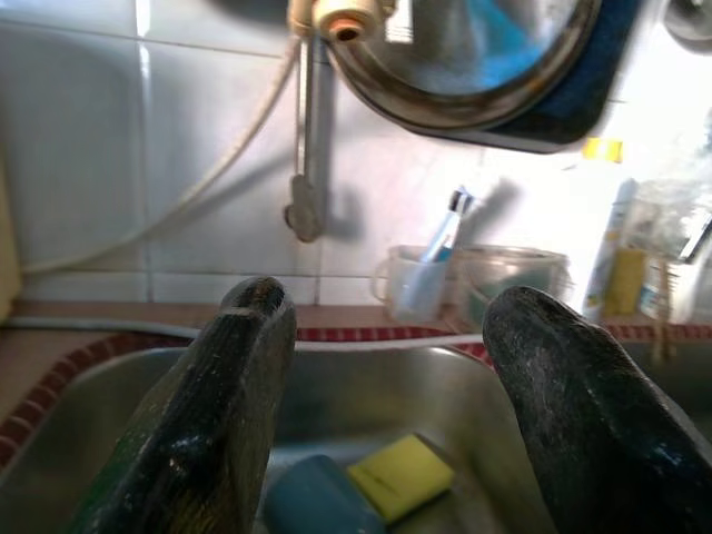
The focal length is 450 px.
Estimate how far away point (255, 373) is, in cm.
7.0
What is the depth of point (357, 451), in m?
0.501
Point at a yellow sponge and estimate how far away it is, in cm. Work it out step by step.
Pixel: (404, 475)
Opposite edges: (385, 448), (420, 504)
Size in the image = √((420 − 385)² + (504 − 448)²) = 66 px
Actual size ≈ 6.8 cm
Depth = focal length × actual size / size in the image = 450 × 6.8 / 66 = 46.4 cm
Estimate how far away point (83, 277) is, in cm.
47.4
